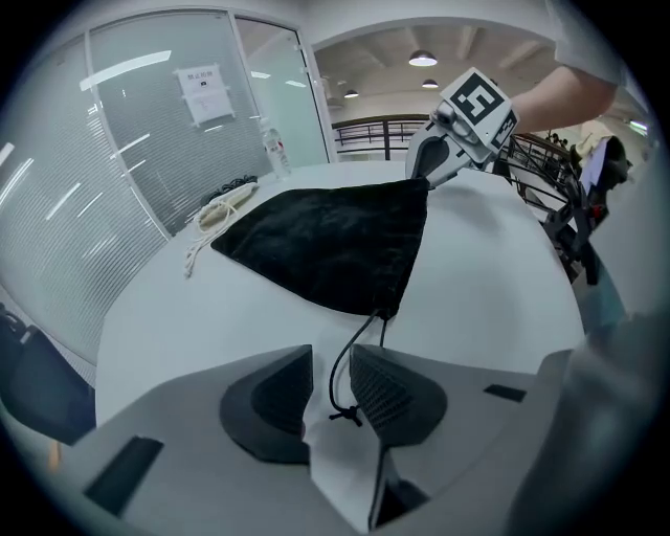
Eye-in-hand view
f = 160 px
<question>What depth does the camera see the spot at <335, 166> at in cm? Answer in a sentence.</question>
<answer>The camera is 51.0 cm from the spot at <335, 166>.</answer>
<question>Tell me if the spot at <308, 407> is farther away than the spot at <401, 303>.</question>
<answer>no</answer>
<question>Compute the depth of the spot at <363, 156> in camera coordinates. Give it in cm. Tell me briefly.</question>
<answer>236.0 cm, roughly.</answer>
